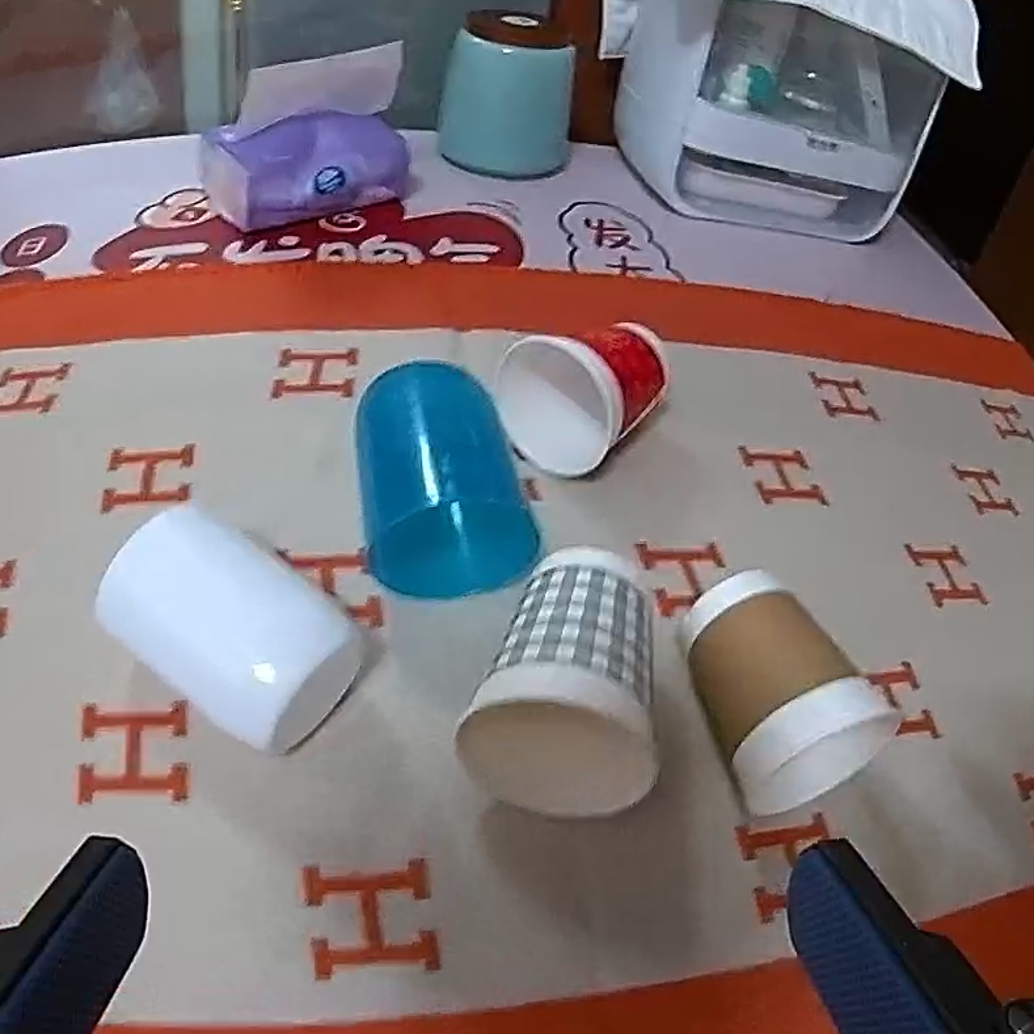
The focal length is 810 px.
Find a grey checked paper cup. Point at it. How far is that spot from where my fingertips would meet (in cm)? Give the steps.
Where the fingertips would meet: at (456, 834), depth: about 13.1 cm
Grey checked paper cup: at (566, 684), depth: about 26.2 cm
Forward = object depth - fingertip depth = 26.2 - 13.1 = 13.1 cm
Right of the fingertips: about 3.6 cm
Down from the fingertips: about -1.5 cm
Straight-line distance = sqrt(forward^2 + right^2 + down^2) = sqrt(13.1^2 + 3.6^2 + (-1.5)^2) = 13.7 cm
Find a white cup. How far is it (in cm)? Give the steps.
Location: (226, 646)
Edge pixels: (176, 695), (283, 559)
Apparent size = sqrt((283 - 176)^2 + (695 - 559)^2) = 173 px
Physical size: about 6.5 cm
Distance = focal length * physical size / apparent size = 810 * 6.5 / 173 = 30.4 cm
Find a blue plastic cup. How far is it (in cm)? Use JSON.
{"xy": [439, 477], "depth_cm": 32.4}
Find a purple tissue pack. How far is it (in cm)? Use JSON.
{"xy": [306, 163], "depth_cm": 50.2}
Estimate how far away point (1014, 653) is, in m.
0.38
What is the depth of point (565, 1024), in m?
0.26
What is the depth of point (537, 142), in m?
0.58
